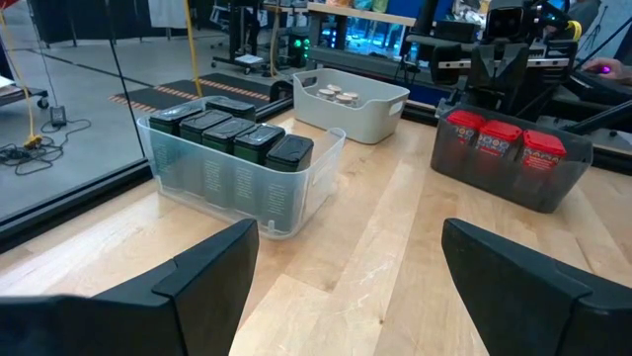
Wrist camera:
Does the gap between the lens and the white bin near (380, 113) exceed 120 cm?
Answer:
no
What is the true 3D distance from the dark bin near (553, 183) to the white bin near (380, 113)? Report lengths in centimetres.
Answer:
about 26 cm
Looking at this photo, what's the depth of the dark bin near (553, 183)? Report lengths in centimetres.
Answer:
about 41 cm
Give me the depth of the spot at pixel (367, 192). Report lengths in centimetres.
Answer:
about 42 cm
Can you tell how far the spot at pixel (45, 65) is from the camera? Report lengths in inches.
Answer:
about 137 in
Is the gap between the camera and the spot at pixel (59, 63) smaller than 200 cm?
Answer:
no
